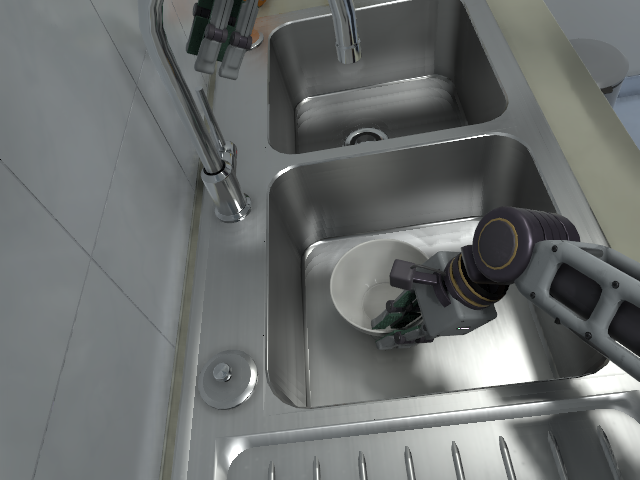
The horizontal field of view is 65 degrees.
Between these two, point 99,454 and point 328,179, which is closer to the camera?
point 99,454

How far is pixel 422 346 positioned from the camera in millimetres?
727

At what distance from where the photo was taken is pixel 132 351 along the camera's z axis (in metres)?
0.495

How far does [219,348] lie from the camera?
0.585 m

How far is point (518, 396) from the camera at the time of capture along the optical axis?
49.8 centimetres

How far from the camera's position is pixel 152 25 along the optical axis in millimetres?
483

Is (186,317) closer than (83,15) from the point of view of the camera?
No

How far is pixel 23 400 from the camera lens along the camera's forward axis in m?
0.340

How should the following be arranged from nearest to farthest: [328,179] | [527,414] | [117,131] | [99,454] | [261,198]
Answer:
[99,454] → [527,414] → [117,131] → [261,198] → [328,179]

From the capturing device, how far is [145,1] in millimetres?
465

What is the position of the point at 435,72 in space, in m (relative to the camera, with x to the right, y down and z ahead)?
(0.246, -0.356, 1.077)

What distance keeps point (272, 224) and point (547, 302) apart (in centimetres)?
39.1

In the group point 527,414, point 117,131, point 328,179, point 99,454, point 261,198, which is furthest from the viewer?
point 328,179

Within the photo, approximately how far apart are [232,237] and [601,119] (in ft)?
1.746

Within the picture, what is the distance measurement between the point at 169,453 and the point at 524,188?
0.570 m

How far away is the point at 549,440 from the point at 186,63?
711 millimetres

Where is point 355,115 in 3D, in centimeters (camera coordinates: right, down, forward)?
(7.4, -25.8, 105.1)

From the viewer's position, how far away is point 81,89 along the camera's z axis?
1.553 ft

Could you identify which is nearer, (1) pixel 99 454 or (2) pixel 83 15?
(1) pixel 99 454

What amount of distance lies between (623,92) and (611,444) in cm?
182.3

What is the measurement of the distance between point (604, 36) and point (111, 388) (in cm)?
188.9

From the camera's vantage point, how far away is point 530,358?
691 millimetres

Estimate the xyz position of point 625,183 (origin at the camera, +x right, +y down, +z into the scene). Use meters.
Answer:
(0.379, -0.070, 0.629)
